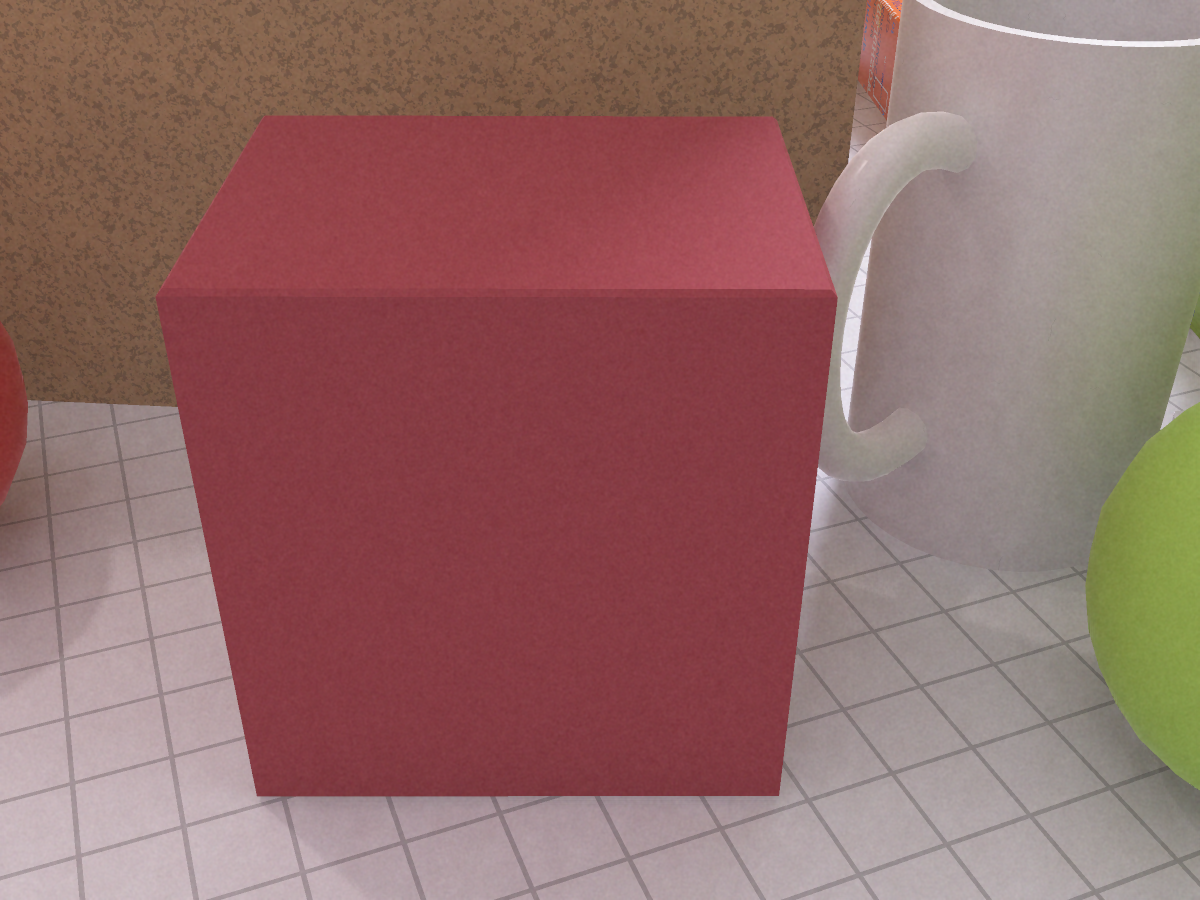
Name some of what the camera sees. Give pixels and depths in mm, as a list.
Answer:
- box (506, 449): 184 mm

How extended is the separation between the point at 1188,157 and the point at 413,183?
0.439 ft

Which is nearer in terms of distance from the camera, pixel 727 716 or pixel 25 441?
pixel 727 716

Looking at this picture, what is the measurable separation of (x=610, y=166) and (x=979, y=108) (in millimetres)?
71

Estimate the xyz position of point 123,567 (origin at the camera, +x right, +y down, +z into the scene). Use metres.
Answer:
(-0.100, 0.025, 0.276)

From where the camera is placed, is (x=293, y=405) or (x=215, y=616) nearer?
(x=293, y=405)

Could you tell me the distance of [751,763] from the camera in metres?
0.220

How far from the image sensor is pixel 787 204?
195 mm

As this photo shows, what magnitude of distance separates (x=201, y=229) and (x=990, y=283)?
14.1 centimetres

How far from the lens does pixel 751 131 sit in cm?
22.0

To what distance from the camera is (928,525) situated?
27.8 cm

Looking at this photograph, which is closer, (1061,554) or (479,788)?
(479,788)

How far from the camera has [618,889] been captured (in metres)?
0.209

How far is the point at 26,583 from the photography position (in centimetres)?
27.1

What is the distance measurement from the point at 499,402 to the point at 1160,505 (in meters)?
0.104

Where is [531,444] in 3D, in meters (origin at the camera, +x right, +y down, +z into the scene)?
(-0.010, -0.001, 0.184)

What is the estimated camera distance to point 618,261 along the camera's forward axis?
0.178 metres

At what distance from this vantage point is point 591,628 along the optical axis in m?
0.203
